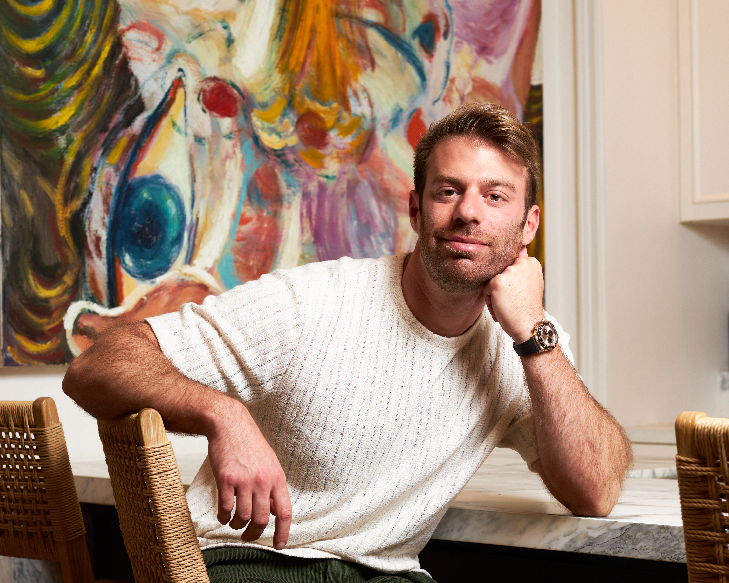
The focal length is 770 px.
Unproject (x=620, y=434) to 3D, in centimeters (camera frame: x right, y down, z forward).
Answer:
(44, 24, 131)

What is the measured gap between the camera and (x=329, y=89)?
2391 mm

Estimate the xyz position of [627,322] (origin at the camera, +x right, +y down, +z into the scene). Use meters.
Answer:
(1.06, 0.13, 3.12)

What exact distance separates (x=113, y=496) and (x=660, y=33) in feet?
9.29

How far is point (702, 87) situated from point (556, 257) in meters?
0.94

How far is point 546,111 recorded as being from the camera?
10.0 feet

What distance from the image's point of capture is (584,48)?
9.96 ft

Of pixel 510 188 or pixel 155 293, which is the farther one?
pixel 155 293

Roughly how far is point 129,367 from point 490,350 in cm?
63

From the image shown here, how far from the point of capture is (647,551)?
3.75 ft

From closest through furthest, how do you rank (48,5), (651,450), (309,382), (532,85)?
(309,382) → (48,5) → (651,450) → (532,85)

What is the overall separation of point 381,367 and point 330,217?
1179 mm

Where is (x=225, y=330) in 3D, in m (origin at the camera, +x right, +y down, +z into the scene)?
(-0.21, 0.06, 1.16)

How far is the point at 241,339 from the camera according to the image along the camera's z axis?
1170 mm

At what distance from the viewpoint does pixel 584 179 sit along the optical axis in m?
3.04

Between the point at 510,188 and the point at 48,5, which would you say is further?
the point at 48,5

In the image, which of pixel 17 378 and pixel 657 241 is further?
pixel 657 241

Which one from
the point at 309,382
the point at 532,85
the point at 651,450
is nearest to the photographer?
the point at 309,382

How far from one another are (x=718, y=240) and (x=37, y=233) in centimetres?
284

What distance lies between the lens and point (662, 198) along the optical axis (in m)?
3.22

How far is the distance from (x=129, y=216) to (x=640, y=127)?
2172 mm

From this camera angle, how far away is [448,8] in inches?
110

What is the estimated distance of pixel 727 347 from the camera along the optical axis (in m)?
3.48
